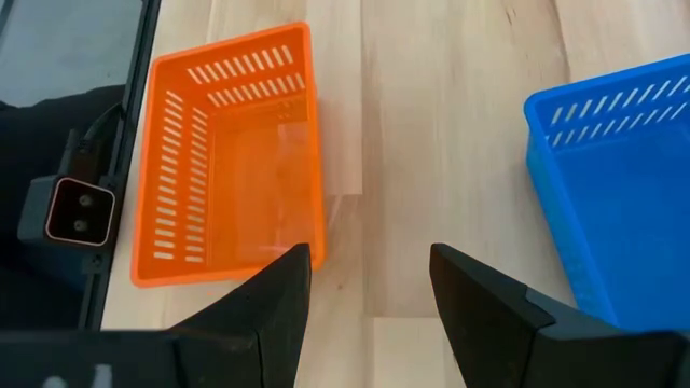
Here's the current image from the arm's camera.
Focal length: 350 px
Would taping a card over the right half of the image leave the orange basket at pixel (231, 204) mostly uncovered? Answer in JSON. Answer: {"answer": "yes"}
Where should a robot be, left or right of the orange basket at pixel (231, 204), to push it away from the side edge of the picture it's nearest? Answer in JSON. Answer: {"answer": "left"}
